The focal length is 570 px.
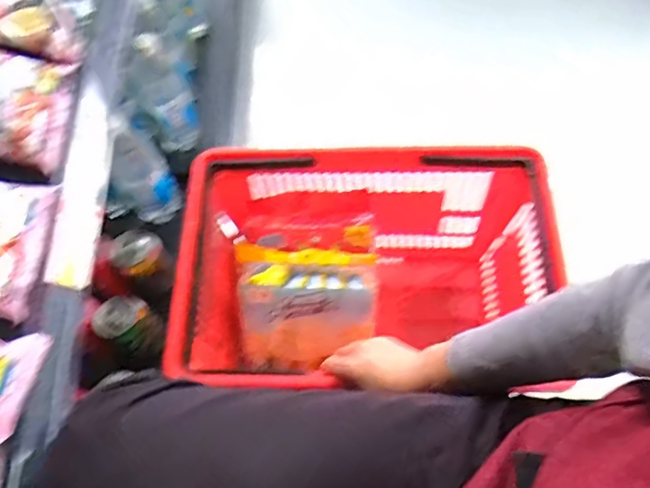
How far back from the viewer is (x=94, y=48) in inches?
27.75

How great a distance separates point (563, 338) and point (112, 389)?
0.369m

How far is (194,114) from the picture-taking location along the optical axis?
0.934 m

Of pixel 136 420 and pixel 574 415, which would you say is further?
pixel 574 415

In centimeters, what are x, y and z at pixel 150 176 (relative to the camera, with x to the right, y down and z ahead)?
(-25.9, -10.1, 84.0)

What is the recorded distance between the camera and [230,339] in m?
0.802

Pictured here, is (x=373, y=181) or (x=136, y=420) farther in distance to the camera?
(x=373, y=181)

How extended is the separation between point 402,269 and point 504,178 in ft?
0.829

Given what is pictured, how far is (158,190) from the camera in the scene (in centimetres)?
85.5

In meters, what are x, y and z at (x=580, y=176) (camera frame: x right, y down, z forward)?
(0.481, -0.127, 1.067)

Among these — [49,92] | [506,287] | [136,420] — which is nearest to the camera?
[136,420]

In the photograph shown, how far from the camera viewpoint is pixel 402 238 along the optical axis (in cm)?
92.9

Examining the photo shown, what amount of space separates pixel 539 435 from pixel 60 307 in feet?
1.442

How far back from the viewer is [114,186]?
84.0 cm

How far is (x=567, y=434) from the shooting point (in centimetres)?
43.8

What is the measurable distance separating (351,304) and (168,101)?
43.3 centimetres

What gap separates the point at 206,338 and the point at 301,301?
5.25 inches

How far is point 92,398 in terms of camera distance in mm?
415

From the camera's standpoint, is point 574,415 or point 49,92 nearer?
point 574,415

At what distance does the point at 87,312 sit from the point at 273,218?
11.67 inches

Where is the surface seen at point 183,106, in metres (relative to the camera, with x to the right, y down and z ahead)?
(-0.228, -0.221, 0.911)

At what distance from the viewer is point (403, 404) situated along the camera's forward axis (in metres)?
0.495

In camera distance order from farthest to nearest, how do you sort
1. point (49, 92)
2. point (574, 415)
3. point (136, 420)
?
point (49, 92)
point (574, 415)
point (136, 420)
